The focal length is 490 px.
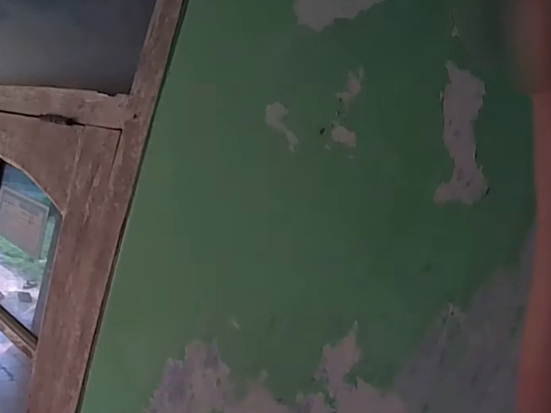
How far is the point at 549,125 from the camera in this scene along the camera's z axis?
268 mm

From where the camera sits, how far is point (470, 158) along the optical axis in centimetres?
37.6

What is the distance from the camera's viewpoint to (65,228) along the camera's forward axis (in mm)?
637

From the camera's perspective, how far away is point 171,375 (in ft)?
1.640

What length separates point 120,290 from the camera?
560 mm

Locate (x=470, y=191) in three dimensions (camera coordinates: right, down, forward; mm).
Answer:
(158, -19, 373)

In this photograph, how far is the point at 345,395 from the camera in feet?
1.314

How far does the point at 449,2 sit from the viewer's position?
395 millimetres

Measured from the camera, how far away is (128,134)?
0.584 meters

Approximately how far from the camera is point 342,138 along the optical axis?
0.436 m
